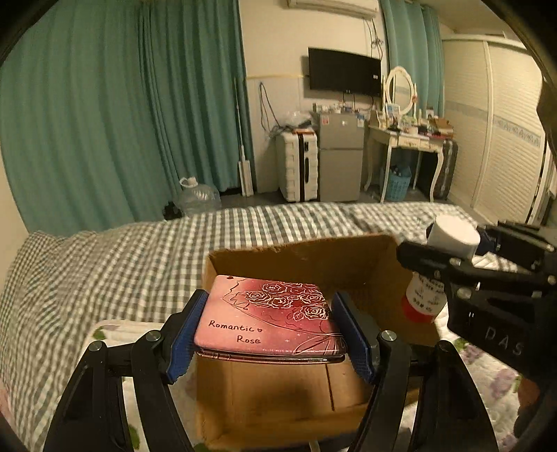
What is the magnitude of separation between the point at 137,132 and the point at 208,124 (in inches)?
26.41

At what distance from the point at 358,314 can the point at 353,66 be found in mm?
2174

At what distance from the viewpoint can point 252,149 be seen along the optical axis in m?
1.932

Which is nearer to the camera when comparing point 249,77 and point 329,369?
point 329,369

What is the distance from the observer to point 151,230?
43.4 cm

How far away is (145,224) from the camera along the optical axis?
1.495 feet

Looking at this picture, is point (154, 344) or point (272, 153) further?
point (272, 153)

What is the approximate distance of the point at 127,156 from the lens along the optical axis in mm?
1238

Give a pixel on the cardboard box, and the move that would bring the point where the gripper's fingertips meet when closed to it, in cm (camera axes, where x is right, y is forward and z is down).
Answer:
(279, 393), offset (1.0, 7.3, 14.7)

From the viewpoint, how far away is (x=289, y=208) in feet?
1.486

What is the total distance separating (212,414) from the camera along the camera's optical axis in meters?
0.128

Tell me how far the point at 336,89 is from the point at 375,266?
6.357 feet

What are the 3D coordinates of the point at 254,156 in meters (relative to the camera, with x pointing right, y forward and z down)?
(-0.152, 1.976, -0.793)

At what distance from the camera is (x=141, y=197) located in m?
1.445

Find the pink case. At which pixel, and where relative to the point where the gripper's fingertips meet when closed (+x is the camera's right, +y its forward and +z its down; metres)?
(268, 318), offset (-0.001, -0.042, 0.000)

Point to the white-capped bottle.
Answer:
(427, 294)

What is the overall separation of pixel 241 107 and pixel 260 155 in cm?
51.2

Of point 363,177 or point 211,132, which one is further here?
point 363,177

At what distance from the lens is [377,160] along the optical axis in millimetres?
1792

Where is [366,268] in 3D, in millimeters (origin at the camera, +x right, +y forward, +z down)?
(128, 264, 41)
